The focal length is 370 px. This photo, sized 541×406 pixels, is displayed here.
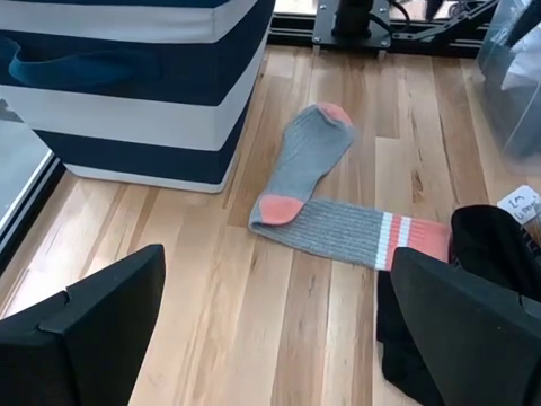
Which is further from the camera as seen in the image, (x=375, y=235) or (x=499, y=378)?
(x=375, y=235)

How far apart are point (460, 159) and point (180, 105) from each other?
39.8cm

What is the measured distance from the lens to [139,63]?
11.60 inches

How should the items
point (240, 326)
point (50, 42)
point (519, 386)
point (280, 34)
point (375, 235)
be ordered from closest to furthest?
1. point (519, 386)
2. point (50, 42)
3. point (240, 326)
4. point (375, 235)
5. point (280, 34)

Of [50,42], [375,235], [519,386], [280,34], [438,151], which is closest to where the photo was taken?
[519,386]

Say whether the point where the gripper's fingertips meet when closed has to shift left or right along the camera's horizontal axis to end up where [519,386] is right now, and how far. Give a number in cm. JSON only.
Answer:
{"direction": "right", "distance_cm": 4.0}

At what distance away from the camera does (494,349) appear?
2.80 inches

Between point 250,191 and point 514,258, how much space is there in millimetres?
302

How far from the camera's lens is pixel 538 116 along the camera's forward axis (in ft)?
1.479

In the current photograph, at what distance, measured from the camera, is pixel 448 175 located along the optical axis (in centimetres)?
50.9

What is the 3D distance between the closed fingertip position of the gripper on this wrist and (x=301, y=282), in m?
0.303

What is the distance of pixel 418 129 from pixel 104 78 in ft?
1.497

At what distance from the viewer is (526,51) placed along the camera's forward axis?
44.1 centimetres

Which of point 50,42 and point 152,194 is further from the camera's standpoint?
point 152,194

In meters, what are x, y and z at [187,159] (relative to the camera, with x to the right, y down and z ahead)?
(-0.097, -0.050, 0.420)

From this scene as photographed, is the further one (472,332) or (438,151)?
(438,151)

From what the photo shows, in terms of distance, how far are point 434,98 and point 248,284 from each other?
0.445 meters

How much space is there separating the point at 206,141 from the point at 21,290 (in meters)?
0.273

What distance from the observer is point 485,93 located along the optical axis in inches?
22.97

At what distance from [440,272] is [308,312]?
31.0cm

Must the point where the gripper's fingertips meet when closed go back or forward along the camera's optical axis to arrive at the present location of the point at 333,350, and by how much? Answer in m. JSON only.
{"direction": "forward", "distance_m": 0.251}

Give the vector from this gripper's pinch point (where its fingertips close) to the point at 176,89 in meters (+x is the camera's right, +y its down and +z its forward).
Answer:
(-0.087, -0.121, 0.212)

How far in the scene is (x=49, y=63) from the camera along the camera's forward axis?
269 mm

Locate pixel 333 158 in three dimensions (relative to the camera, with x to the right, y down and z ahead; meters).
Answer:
(0.087, -0.063, 0.524)

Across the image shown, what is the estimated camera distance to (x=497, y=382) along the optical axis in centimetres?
7.1

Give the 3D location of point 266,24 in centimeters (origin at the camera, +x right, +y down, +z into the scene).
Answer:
(-0.5, -19.7, 40.4)

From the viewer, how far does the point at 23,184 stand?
178.5 cm
